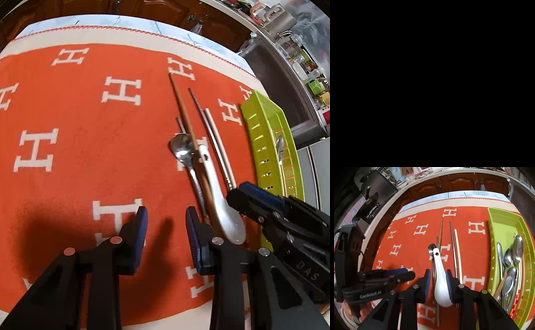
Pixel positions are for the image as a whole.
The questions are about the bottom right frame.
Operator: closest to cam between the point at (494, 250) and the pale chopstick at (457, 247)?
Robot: The point at (494, 250), I think.
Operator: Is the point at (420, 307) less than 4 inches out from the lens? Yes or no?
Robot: No
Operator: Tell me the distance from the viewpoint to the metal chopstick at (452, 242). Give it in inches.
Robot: I'd estimate 7.3 inches.
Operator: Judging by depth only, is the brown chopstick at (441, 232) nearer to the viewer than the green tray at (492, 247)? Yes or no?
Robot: No
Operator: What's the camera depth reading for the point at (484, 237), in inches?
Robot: Its depth is about 6.5 inches.
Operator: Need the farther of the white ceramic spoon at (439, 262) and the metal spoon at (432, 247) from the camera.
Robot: The metal spoon is further.
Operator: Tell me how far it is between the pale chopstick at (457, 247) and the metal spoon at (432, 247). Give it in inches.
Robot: roughly 2.4 inches
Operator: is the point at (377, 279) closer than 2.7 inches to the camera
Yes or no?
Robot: No
